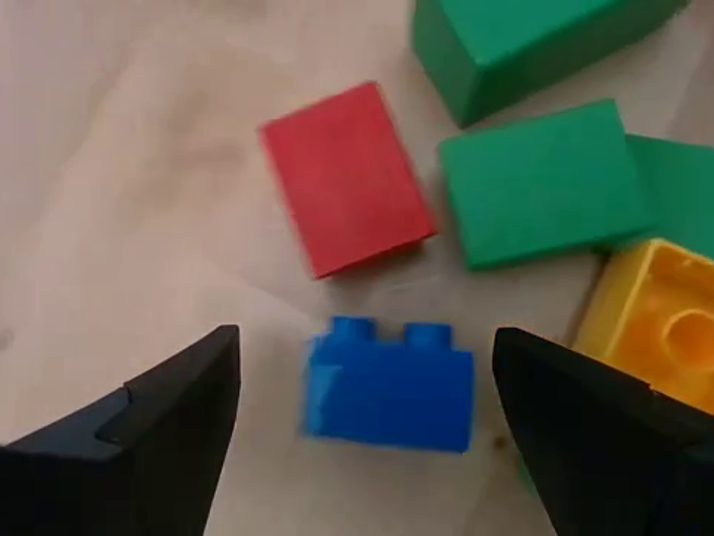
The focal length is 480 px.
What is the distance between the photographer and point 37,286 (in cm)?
13.1

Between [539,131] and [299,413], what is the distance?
0.288 ft

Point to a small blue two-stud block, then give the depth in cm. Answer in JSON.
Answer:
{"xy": [386, 390], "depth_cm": 9.2}

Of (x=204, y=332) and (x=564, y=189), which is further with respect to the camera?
(x=204, y=332)

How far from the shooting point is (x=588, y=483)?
78mm

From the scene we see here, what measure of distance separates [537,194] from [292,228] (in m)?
0.061

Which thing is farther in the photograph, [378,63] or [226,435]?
[378,63]

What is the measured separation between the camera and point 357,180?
108 mm

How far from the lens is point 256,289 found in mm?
128

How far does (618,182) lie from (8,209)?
0.526 feet

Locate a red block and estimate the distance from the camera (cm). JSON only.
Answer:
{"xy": [347, 176], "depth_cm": 10.8}

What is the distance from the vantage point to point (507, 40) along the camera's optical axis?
10.2 cm

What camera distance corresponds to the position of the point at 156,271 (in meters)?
0.130

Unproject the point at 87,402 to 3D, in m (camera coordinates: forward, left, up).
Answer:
(0.127, 0.074, -0.037)

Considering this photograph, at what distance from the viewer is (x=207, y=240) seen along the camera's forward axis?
0.130m

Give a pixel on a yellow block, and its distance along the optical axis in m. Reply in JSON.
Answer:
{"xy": [684, 335], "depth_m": 0.101}

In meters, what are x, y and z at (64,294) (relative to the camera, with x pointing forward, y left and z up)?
(0.130, 0.083, -0.007)

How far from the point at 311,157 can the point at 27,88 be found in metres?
0.098

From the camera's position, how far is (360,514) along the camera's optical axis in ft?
0.393

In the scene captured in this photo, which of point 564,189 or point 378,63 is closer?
point 564,189
